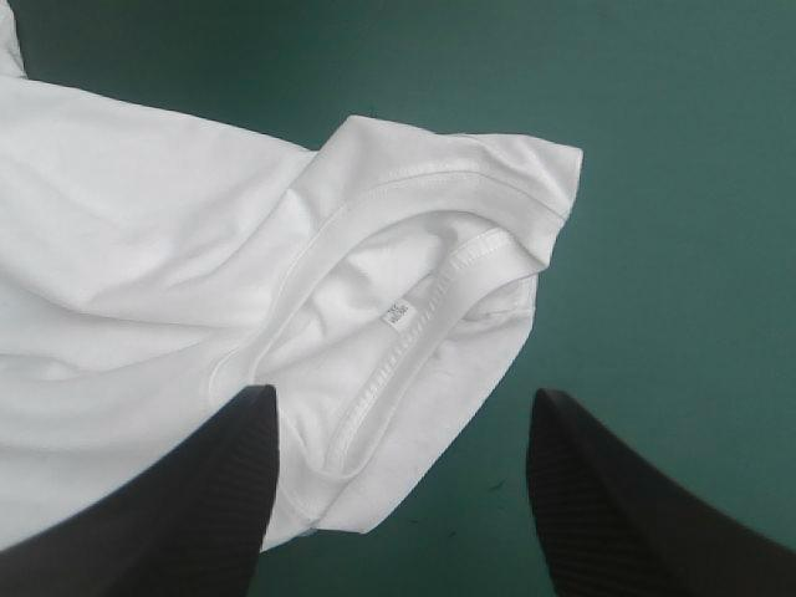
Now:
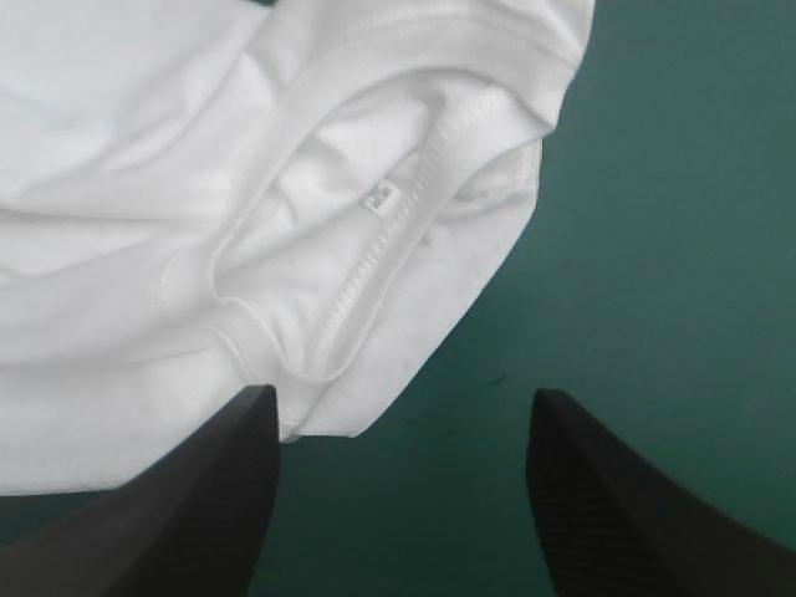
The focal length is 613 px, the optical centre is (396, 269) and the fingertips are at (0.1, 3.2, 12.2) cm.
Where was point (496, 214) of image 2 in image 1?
[498, 334]
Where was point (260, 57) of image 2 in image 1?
[303, 194]
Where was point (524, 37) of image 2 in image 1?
[523, 191]
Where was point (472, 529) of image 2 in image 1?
out of view
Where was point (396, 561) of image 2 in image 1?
out of view
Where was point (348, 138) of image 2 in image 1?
[374, 263]
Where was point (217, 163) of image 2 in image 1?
[261, 280]
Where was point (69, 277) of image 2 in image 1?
[126, 374]
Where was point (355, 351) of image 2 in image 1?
[370, 453]
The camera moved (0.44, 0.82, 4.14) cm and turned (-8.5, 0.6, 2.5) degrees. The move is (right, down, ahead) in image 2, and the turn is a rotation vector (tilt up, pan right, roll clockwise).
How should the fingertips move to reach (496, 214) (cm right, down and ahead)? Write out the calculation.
Same point in image 1: (498, 334)
Lens distortion: small
Without the rotation = (498, 334) rotated by (8.5, -0.6, -2.5) degrees = (492, 238)
Shift in y = 238 - 214 = 24 px
Pixels from centre = 238 - 269 = -31 px
Depth = (focal length * move down - pixels from centre * move ahead) / shift = (613 * 0.82 - (-31) * 4.14) / 24 = (502.66 - (-128.34)) / 24 = 631 / 24 = 26.3 cm
Right of the camera = (x - centre x) * depth / focal length = (496 - 396) * 26.3 / 613 = 4.3 cm
Down from the camera = (y - centre y) * depth / focal length = (214 - 269) * 26.3 / 613 = -2.4 cm
From the fingertips = (right, down, depth) - fingertips = (4.3, -2.4, 26.3) - (0.1, 3.2, 12.2) = (4.2, -5.6, 14.1) cm
Between the fingers? no
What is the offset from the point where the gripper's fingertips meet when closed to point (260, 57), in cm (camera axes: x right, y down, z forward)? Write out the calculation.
Same point in image 1: (303, 194)
Lens distortion: small
Without the rotation = (303, 194) rotated by (8.5, -0.6, -2.5) degrees = (288, 104)
Shift in y = 104 - 57 = 47 px
Pixels from centre = 104 - 269 = -165 px
Depth = (focal length * move down - pixels from centre * move ahead) / shift = (613 * 0.82 - (-165) * 4.14) / 47 = (502.66 - (-683.1)) / 47 = 1185.76 / 47 = 25.2 cm
Right of the camera = (x - centre x) * depth / focal length = (260 - 396) * 25.2 / 613 = -5.6 cm
Down from the camera = (y - centre y) * depth / focal length = (57 - 269) * 25.2 / 613 = -8.7 cm
From the fingertips = (right, down, depth) - fingertips = (-5.6, -8.7, 25.2) - (0.1, 3.2, 12.2) = (-5.7, -11.9, 13.0) cm
Between the fingers? no
